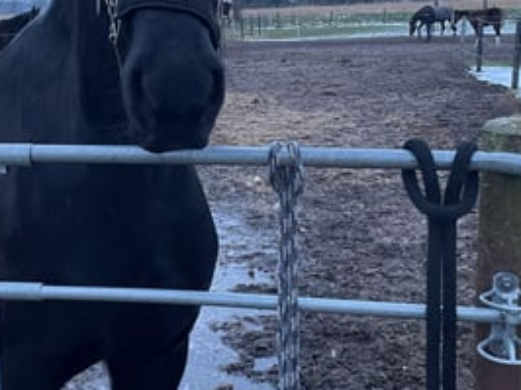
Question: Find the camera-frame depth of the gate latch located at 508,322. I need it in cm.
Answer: About 163.7 cm.

